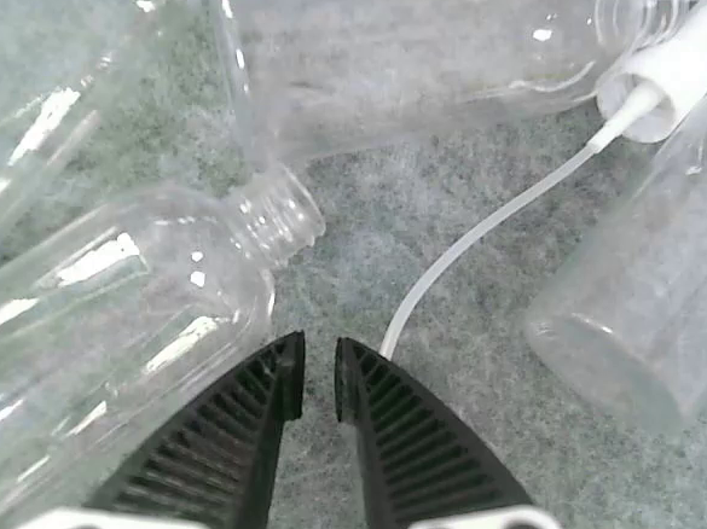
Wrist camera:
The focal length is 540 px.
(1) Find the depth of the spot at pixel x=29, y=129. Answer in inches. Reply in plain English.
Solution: The spot at pixel x=29, y=129 sits 5.1 in from the camera.
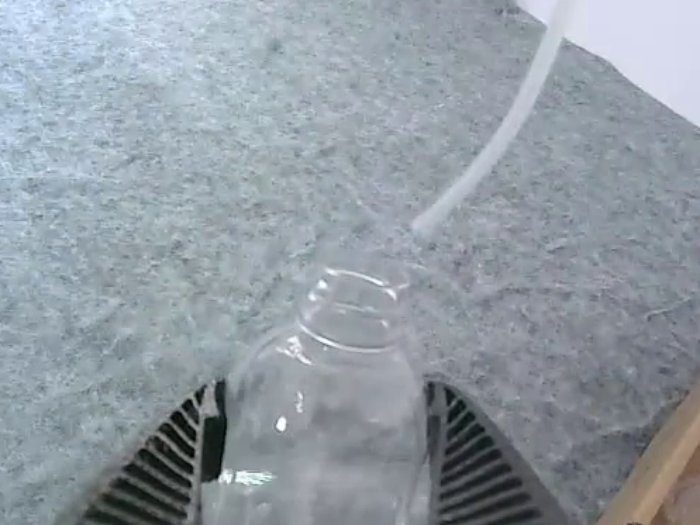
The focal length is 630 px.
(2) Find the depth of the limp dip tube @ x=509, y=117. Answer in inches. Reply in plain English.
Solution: The limp dip tube @ x=509, y=117 sits 16.4 in from the camera.
